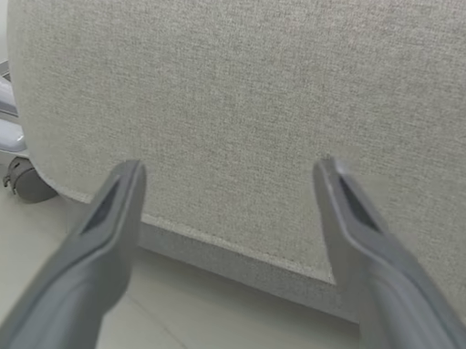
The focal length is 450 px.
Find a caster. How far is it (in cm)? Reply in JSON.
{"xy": [29, 188], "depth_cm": 52.3}
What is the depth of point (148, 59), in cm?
27.6
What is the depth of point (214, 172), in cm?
30.1
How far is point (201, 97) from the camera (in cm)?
27.4
